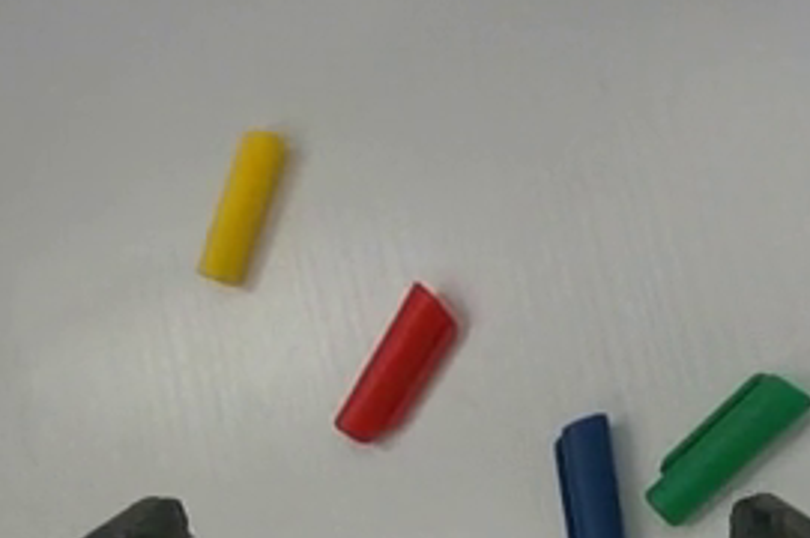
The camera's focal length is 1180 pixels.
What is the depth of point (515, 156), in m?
0.296
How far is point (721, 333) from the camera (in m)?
0.272
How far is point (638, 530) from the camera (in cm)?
27.2
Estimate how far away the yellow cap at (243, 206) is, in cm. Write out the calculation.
Physical size ≈ 4.1 cm
Edges: (219, 279), (269, 132)
Size in the image = sqrt((269 - 219)^2 + (279 - 132)^2) = 155 px
Depth = focal length * physical size / size in the image = 1180 * 4.1 / 155 = 31.2 cm
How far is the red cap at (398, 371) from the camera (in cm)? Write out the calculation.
Physical size ≈ 4.1 cm
Edges: (358, 441), (441, 299)
Size in the image = sqrt((441 - 358)^2 + (441 - 299)^2) = 164 px
Depth = focal length * physical size / size in the image = 1180 * 4.1 / 164 = 29.5 cm
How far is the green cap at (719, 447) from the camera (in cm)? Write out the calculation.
Physical size ≈ 4.1 cm
Edges: (653, 507), (791, 383)
Size in the image = sqrt((791 - 653)^2 + (507 - 383)^2) = 186 px
Depth = focal length * physical size / size in the image = 1180 * 4.1 / 186 = 26.0 cm
